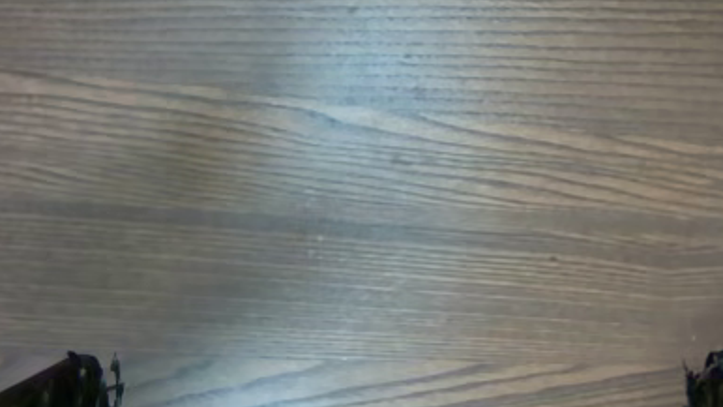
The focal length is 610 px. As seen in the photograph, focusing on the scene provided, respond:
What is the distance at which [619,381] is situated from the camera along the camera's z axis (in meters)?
0.431

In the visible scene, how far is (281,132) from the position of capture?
0.376m

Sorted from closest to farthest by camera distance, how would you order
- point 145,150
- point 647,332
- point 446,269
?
1. point 145,150
2. point 446,269
3. point 647,332

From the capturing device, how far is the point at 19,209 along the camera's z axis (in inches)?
14.21

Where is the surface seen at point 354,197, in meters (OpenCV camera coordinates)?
(-0.004, -0.004, 0.388)

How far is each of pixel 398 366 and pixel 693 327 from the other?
223 millimetres

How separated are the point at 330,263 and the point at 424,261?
0.061 meters

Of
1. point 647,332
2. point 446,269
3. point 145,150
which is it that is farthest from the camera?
point 647,332

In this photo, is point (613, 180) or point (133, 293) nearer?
point (133, 293)

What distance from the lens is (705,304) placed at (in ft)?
1.422

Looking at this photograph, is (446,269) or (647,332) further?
(647,332)

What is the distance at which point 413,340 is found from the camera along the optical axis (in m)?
0.404

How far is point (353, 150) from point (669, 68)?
0.231m

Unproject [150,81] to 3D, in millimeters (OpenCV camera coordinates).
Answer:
(-122, -71, 362)

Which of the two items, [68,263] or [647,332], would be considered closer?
[68,263]

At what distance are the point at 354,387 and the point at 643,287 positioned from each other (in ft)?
0.706

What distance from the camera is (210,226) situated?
377mm

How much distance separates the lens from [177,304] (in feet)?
1.248

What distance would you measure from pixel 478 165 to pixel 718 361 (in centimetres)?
24.2

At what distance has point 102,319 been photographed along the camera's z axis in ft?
1.231

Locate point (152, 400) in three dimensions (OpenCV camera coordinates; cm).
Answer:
(-12.6, 11.9, 38.5)

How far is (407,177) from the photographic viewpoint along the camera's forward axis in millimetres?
391

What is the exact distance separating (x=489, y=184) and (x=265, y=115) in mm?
151
